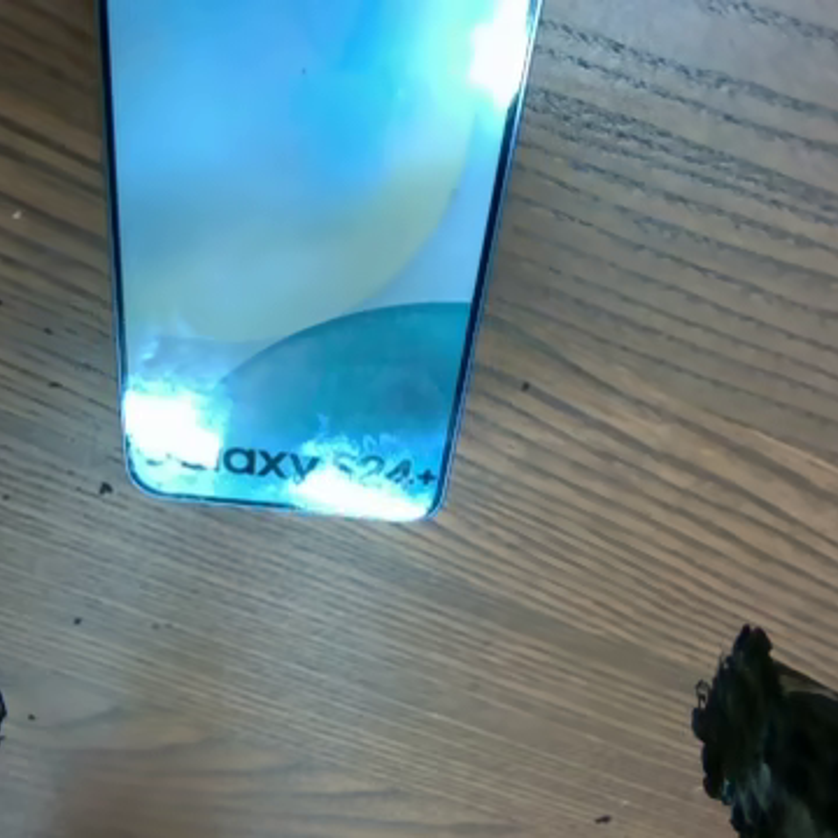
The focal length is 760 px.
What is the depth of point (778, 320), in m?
0.164
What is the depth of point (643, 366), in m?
0.170
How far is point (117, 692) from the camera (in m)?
0.228
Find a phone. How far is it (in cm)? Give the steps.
Pixel: (306, 233)
Endpoints: (115, 260), (489, 260)
Apparent size = 489 - 115 = 374 px
True size ≈ 7.4 cm
Depth = focal length × true size / apparent size = 760 × 7.4 / 374 = 15.0 cm
